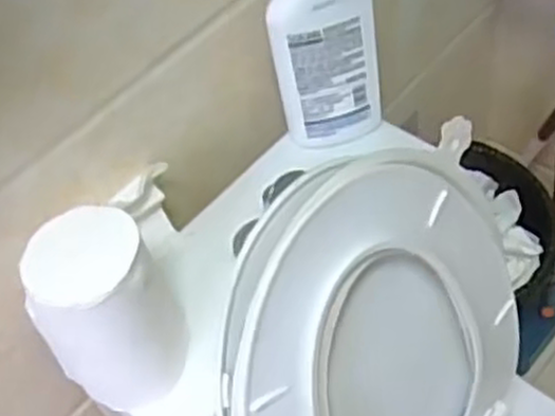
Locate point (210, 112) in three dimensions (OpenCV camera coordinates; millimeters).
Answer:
(-61, -88, 770)

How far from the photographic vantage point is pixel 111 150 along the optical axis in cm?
68.8

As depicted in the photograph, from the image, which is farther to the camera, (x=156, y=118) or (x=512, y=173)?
(x=512, y=173)

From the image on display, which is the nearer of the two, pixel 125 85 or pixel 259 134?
pixel 125 85

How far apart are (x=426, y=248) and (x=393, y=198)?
0.07 metres

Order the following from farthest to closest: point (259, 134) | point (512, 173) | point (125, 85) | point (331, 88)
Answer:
point (512, 173) > point (259, 134) > point (331, 88) > point (125, 85)

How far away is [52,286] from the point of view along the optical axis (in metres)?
0.56

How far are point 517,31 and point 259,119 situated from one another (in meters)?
0.55

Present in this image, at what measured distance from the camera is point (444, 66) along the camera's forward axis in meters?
1.10

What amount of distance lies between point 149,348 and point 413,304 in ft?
0.82

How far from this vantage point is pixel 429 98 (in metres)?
1.11

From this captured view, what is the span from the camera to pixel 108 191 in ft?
2.33

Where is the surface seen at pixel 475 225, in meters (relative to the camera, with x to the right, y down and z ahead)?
(0.182, 0.016, 0.745)

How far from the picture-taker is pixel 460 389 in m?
0.82

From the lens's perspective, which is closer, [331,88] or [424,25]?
[331,88]

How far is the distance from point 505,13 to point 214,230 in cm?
66.9

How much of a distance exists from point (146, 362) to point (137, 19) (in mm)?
259

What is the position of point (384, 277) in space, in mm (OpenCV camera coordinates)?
(92, 60, 699)

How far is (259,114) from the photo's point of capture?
2.739 ft

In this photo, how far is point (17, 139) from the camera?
0.61 m

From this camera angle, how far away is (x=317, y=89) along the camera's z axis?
2.401 feet

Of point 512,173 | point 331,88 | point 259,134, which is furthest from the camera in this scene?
point 512,173

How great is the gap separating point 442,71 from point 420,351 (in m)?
0.47
